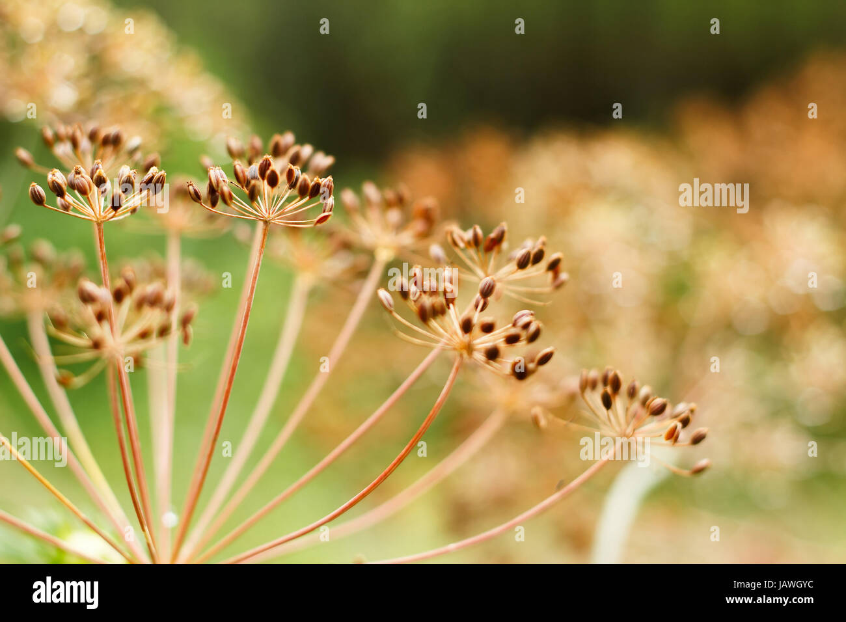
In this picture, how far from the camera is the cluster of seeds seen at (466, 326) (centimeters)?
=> I'd say 12.3cm.
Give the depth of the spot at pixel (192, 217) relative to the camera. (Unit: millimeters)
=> 176mm, roughly.
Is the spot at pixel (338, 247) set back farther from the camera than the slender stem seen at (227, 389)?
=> Yep
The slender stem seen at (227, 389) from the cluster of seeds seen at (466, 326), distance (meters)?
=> It's about 0.037m.
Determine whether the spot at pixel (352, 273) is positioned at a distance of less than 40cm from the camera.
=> Yep
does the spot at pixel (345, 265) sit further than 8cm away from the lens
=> Yep
